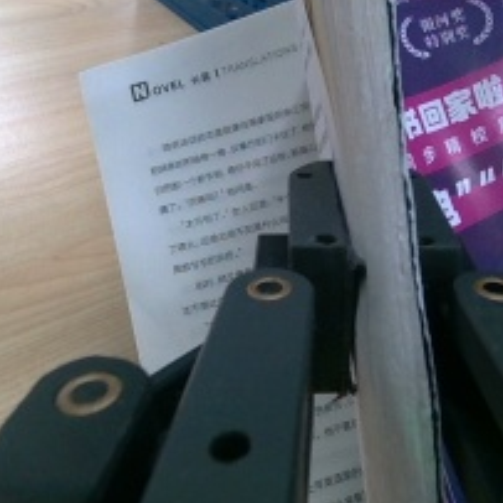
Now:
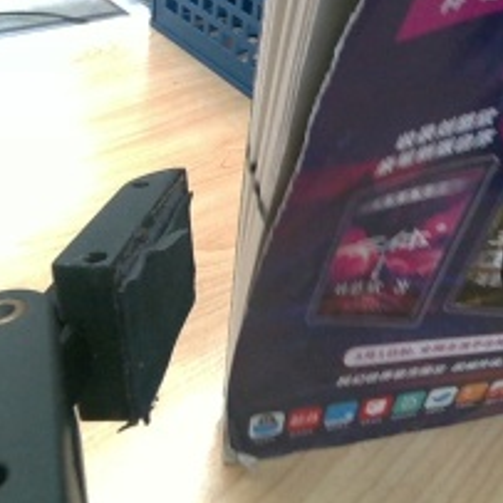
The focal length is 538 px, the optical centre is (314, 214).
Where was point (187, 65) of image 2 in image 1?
[175, 27]
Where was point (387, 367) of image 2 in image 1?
hidden
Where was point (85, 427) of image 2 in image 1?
hidden
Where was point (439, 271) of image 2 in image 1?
hidden
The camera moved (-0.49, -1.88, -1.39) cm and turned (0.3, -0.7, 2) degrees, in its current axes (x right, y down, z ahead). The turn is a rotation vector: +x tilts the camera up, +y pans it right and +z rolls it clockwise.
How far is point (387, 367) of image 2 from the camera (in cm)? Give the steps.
Match in image 1: hidden, so can't triangulate
Depth: about 18.6 cm
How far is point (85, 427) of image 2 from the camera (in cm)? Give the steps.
Match in image 1: hidden, so can't triangulate
Depth: about 20.4 cm
